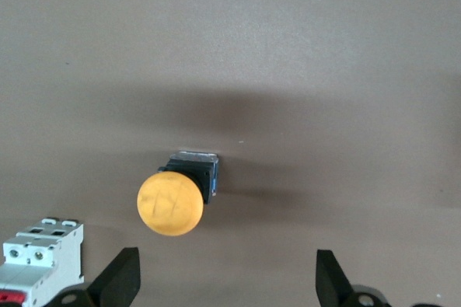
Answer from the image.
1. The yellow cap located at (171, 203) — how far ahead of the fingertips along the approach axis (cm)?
1.2 centimetres.
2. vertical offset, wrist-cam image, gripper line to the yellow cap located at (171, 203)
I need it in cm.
Target offset 2.7 centimetres up.
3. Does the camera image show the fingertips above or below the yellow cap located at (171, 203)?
In the camera image, the fingertips are below the yellow cap located at (171, 203).
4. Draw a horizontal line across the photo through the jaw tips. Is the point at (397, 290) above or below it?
The point at (397, 290) appears below the jaw tips in the photo.
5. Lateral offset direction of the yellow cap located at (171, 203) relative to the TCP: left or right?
left
